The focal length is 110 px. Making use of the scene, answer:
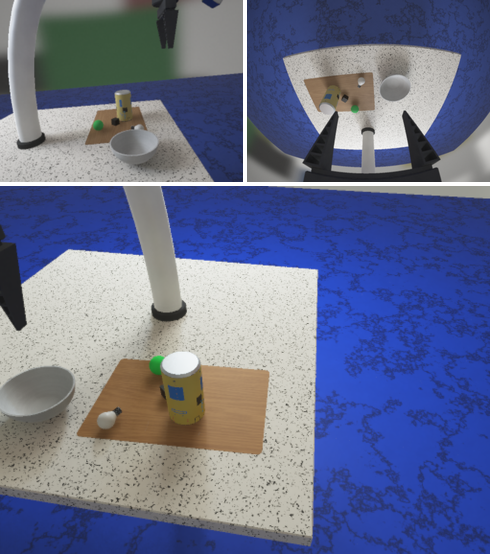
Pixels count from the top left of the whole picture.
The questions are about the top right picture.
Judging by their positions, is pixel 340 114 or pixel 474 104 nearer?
pixel 340 114

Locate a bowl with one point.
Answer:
(394, 87)

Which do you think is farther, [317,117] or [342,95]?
[317,117]

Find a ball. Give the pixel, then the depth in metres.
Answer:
(354, 109), 0.491 metres

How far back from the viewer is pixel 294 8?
0.690 m

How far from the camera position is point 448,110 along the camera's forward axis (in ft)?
5.343

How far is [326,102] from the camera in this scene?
14.03 inches

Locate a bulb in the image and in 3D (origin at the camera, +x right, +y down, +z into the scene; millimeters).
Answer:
(361, 81), at (-29, -35, 410)

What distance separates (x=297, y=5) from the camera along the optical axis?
67.5 centimetres

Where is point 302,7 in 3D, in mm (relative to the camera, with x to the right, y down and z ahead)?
(-689, -875, 703)

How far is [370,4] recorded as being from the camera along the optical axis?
0.758 meters

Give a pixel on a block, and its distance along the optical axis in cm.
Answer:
[344, 98], 46.6 cm

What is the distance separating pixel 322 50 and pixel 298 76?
185 mm

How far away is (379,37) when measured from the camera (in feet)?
3.127

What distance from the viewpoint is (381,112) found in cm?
55.5

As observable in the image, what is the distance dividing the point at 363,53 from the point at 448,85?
0.471m

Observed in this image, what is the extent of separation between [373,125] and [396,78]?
33.5 centimetres

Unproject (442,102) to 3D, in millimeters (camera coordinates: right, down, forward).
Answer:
(446, 70, 526)

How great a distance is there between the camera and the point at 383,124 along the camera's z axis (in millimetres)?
621

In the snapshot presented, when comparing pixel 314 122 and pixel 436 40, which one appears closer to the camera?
pixel 314 122

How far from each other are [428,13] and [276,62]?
1962 millimetres

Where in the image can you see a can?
(330, 100)
